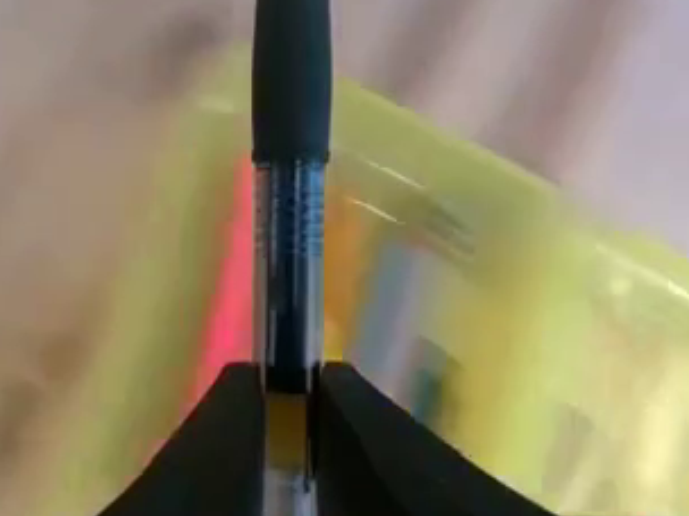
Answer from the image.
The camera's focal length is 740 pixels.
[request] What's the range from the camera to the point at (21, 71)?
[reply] It's roughly 206 millimeters from the lens.
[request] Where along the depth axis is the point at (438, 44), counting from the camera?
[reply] It's roughly 280 millimeters from the lens.
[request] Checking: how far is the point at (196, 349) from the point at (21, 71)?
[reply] About 101 millimeters, straight-line.
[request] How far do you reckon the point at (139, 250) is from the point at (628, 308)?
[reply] Best guess: 204 millimeters.
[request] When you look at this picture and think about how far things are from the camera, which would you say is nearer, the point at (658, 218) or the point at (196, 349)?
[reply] Going with the point at (196, 349).
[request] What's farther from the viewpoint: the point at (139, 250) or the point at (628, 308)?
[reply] The point at (628, 308) is farther.
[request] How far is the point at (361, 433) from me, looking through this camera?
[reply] Maybe 79 millimeters.
